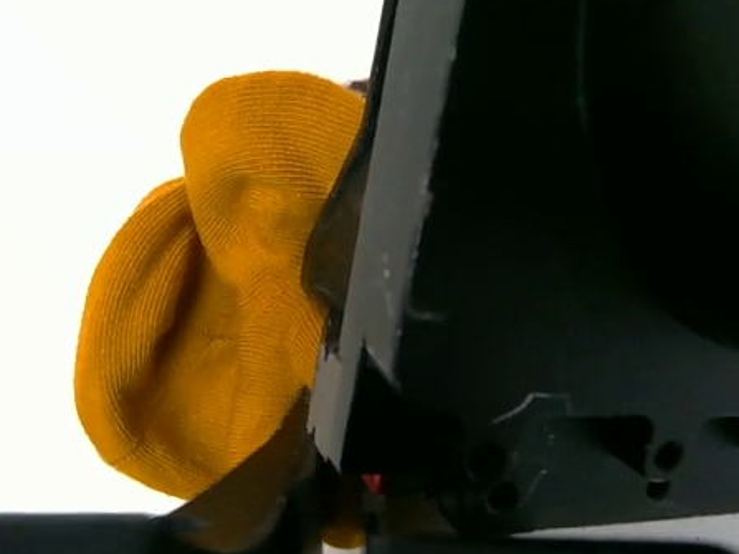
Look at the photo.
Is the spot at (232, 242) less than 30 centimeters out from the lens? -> Yes.
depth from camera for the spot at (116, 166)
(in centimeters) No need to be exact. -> 17 centimeters.
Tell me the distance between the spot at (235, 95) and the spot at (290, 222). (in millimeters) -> 27 millimeters.
